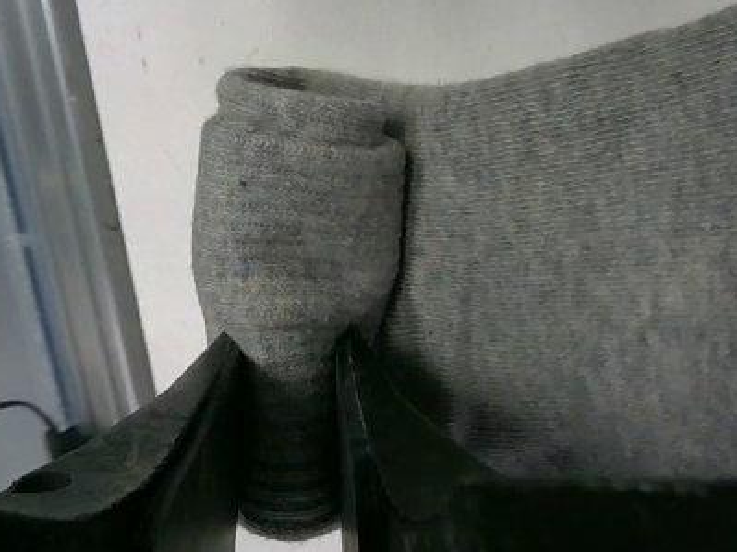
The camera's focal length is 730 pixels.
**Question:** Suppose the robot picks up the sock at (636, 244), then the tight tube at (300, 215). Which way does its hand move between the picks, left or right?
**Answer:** left

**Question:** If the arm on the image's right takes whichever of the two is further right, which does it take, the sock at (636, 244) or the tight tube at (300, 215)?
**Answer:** the sock

